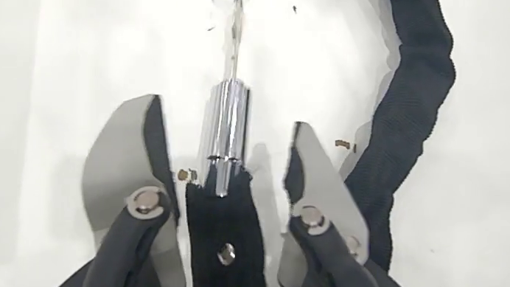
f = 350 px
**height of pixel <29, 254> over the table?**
0 centimetres.

